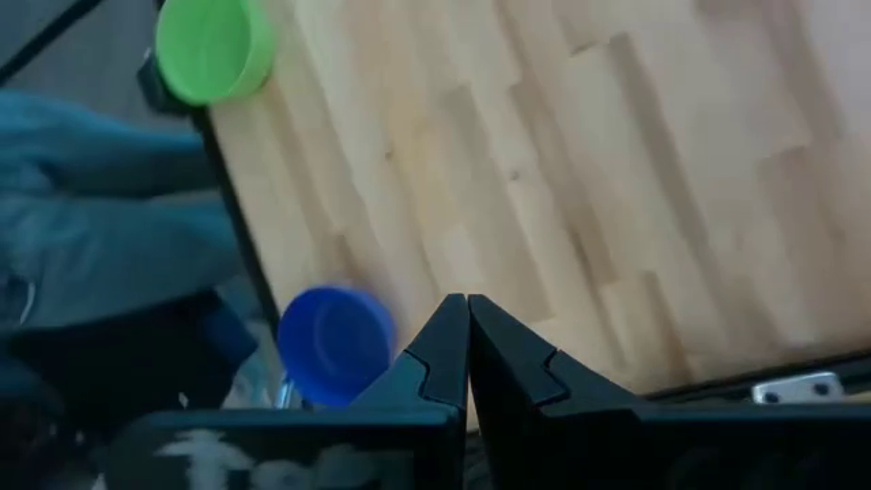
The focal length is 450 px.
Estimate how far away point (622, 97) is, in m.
0.345
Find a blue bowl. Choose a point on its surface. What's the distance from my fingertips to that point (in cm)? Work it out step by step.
Where the fingertips would meet: at (478, 319), depth ≈ 10.9 cm
Blue bowl: at (336, 328), depth ≈ 45.2 cm
Ahead = object depth - fingertip depth = 45.2 - 10.9 = 34.3 cm
Right of the fingertips ≈ -11.0 cm
Down from the fingertips ≈ 6.8 cm
Total distance = sqrt(ahead^2 + right^2 + down^2) = sqrt(34.3^2 + (-11.0)^2 + 6.8^2) = 36.7 cm
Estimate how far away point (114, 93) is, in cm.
171.3
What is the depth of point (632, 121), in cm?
34.4
